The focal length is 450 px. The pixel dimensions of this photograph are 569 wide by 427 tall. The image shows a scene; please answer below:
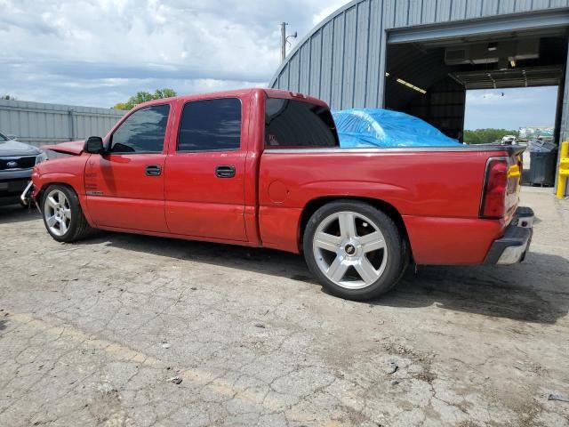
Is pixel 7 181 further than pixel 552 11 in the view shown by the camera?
No

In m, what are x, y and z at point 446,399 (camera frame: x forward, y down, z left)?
(2.32, 0.97, -0.85)

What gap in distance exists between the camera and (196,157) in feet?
14.3

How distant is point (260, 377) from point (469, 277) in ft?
8.87

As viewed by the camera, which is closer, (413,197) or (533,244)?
(413,197)

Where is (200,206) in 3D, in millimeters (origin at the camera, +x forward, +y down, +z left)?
(4348, -65, 821)

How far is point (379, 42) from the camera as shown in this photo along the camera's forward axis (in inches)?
475

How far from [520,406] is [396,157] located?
5.94 feet

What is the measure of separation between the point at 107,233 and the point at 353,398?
16.0ft

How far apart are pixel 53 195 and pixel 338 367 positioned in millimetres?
4617

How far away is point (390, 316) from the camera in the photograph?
3412mm

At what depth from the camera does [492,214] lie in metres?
3.10

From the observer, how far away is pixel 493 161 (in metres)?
3.04

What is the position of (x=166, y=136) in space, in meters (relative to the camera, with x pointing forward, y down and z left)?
(4.64, -0.80, 1.23)

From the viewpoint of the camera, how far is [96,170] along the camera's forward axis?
5.16 m

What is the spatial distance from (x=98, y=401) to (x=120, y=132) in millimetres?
3441

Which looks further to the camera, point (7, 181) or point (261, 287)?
point (7, 181)

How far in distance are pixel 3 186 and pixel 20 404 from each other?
610 centimetres

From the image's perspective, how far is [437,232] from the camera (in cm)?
328

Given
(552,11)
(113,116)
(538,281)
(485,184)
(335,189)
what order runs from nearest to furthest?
(485,184) → (335,189) → (538,281) → (552,11) → (113,116)

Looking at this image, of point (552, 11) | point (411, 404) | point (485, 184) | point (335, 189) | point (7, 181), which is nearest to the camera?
point (411, 404)

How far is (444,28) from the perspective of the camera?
37.1 ft

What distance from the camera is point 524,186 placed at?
14.0 m
